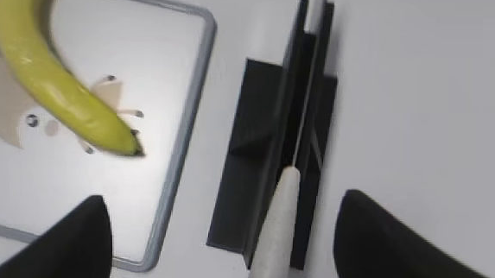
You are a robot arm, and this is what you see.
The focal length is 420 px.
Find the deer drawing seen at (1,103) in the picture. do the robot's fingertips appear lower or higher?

Lower

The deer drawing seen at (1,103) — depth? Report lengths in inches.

13.7in

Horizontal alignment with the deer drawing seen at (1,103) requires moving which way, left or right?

Left

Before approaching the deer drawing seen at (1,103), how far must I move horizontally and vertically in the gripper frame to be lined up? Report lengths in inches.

7.0in to the left, 1.7in down

